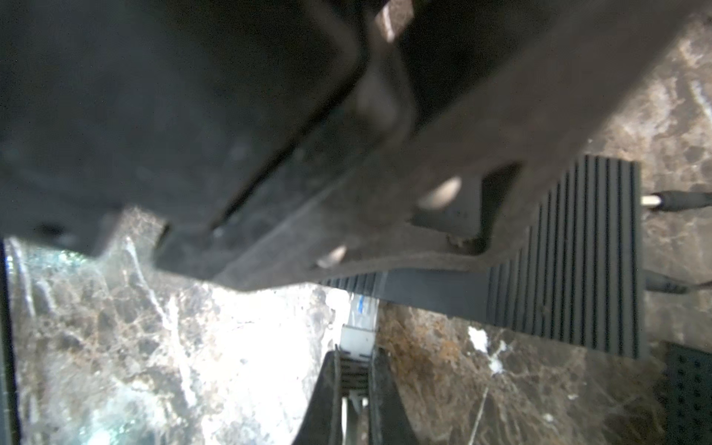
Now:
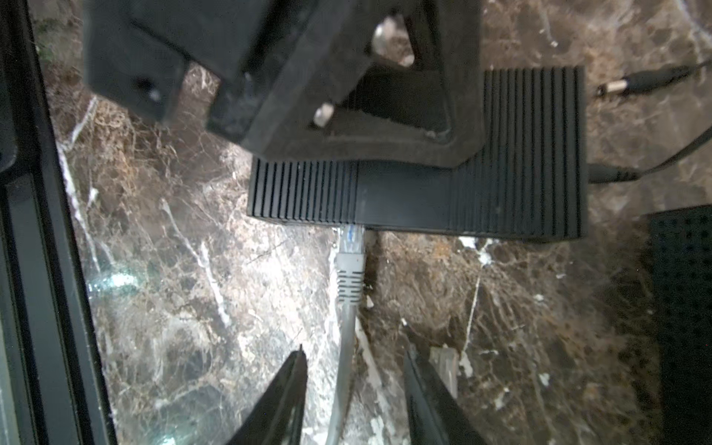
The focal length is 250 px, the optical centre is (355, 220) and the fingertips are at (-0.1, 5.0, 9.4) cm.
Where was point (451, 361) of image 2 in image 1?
out of view
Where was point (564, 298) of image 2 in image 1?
[574, 422]
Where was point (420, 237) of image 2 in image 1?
[428, 331]
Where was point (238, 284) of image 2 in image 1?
[210, 356]
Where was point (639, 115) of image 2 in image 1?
[666, 233]
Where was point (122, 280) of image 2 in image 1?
[62, 330]
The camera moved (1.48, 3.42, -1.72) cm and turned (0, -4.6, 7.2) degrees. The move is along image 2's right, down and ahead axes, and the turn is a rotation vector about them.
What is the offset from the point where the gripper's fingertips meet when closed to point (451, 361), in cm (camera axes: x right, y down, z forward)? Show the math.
In image 1: out of view, so can't triangulate
Depth by eye ≈ 11.3 cm
Right of the camera ≈ 4.4 cm
Down from the camera ≈ 6.0 cm
Offset = (right, down, depth) − fingertips = (4.4, 6.0, 11.3) − (-0.1, 5.0, 9.4) = (4.5, 1.0, 1.9) cm
If I closed now, would that point be between the fingertips? maybe
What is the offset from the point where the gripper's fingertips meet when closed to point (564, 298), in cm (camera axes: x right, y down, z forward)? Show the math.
In image 1: (574, 422)
Lens distortion: small
Corrected for the turn = (574, 422) rotated by (0, 4.6, -7.2) degrees = (639, 406)
Parallax in y = 406 − 298 = 108 px
Pixels from centre = 406 − 220 = 186 px
Depth = (focal length × move down − pixels from centre × move ahead) / parallax = (250 × 3.42 − 186 × (-1.72)) / 108 = (855 − (-319.92)) / 108 = 1174.92 / 108 = 10.9 cm
Right of the camera ≈ 9.1 cm
Down from the camera ≈ 3.2 cm
Offset = (right, down, depth) − fingertips = (9.1, 3.2, 10.9) − (-0.1, 5.0, 9.4) = (9.2, -1.8, 1.5) cm
If I closed now, would that point be between the fingertips? no
